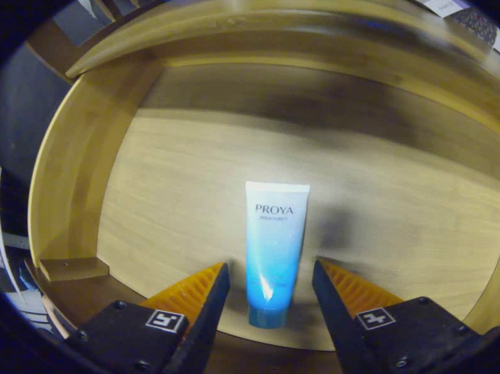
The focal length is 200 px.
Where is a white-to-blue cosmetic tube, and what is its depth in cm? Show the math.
Position in the image: (274, 252)
Edges: (245, 254), (300, 257)
Apparent size = sqrt((300 - 245)^2 + (257 - 254)^2) = 55 px
Actual size: about 4.0 cm
Distance = focal length * actual size / apparent size = 200 * 4.0 / 55 = 14.5 cm
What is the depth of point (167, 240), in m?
0.16
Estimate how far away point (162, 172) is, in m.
0.17
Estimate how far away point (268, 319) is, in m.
0.12
